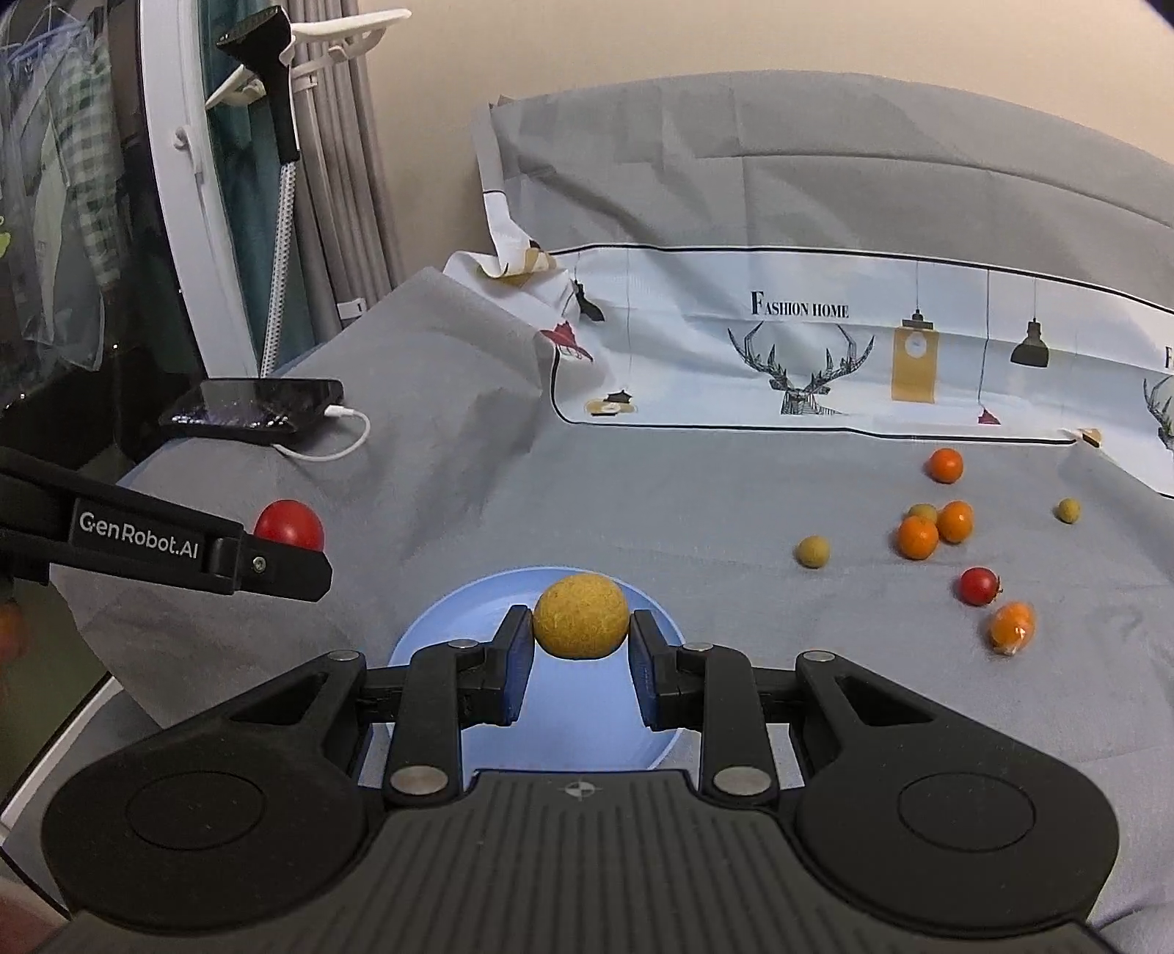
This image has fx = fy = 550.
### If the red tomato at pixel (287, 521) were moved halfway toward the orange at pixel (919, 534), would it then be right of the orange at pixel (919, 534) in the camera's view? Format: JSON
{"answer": "no"}

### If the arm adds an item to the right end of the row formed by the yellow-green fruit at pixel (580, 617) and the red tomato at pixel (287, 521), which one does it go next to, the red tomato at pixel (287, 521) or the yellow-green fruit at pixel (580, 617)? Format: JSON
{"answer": "the yellow-green fruit"}

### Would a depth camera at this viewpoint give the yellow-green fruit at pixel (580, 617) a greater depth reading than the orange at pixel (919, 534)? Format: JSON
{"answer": "no"}

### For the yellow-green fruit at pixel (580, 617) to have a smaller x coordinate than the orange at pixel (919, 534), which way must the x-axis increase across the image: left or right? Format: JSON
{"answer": "right"}

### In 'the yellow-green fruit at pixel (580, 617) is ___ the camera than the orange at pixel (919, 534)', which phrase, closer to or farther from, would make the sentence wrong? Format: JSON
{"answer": "farther from"}

